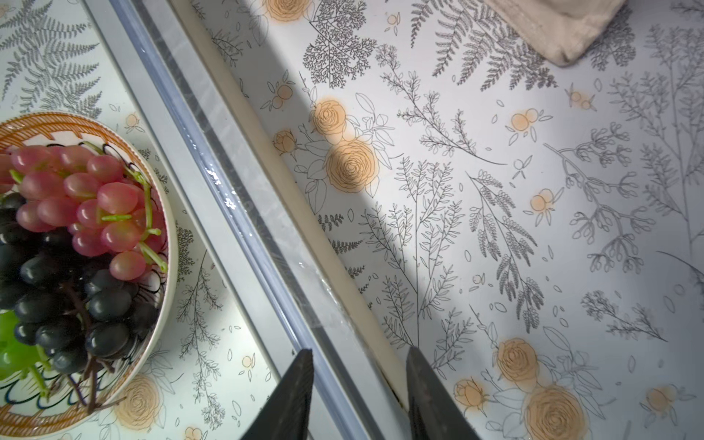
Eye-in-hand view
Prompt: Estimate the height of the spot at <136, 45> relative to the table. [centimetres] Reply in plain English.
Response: It's 6.0 cm up.

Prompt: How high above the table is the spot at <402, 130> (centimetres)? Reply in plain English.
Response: Its height is 0.0 cm.

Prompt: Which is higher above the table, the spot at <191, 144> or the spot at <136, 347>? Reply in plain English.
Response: It's the spot at <191, 144>.

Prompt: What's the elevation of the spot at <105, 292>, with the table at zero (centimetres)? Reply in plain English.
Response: It's 4.7 cm up.

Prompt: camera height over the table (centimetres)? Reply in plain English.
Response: It's 19.1 cm up.

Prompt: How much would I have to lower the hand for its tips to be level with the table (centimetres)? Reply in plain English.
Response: The tips are 9.2 cm up.

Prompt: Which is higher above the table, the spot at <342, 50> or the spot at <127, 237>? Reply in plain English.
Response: It's the spot at <127, 237>.

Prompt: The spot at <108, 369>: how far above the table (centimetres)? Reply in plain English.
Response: It's 3.5 cm up.

